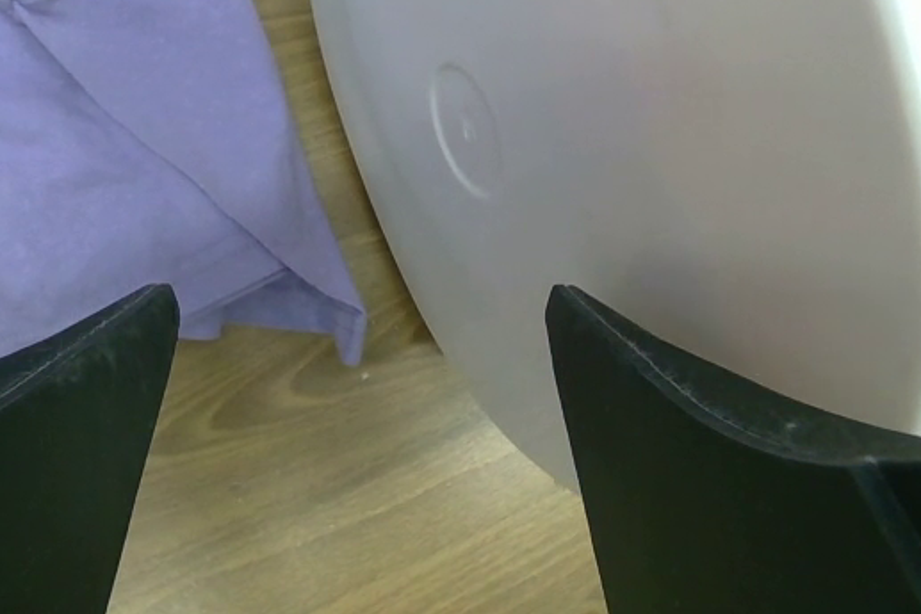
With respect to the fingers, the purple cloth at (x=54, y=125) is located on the left.
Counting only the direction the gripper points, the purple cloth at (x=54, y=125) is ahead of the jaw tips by 101 millimetres.
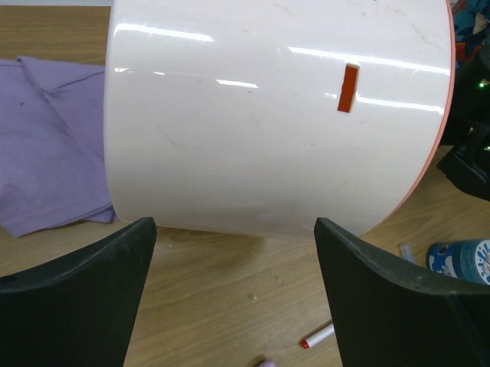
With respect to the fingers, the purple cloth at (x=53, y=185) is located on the left.
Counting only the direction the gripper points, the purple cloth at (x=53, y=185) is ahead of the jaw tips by 103 millimetres.
